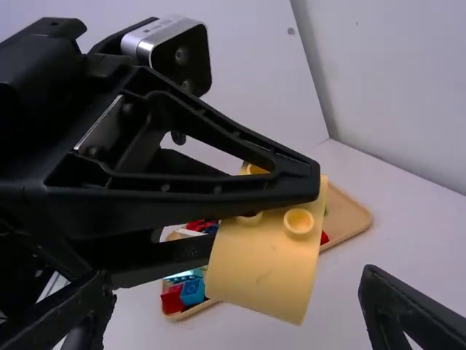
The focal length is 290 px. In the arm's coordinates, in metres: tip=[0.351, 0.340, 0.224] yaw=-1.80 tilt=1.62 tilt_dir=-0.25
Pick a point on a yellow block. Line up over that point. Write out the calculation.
Yellow block: pixel (268, 259)
Spot straight below the gripper: (235, 283)
Gap right in the image ≈ 0.013 m
Gap up in the image ≈ -0.003 m
Image right, in the arm's axes = (cos(yaw), sin(yaw)) = (cos(-1.80), sin(-1.80)) = (-0.227, -0.974)
Image up, in the arm's axes = (-sin(yaw), cos(yaw)) = (0.974, -0.227)
Move = gap right × image right + gap up × image up = 0.013 × (-0.227, -0.974) + (-0.003) × (0.974, -0.227) = (-0.006, -0.012) m
Goal = tip + move = (0.351, 0.340) + (-0.006, -0.012) = (0.345, 0.328) m
Length of the move = √((-0.006)² + (-0.012)²) = 0.013 m
Lined up already (within 0.02 m)? 0.013 < 0.02, so yes
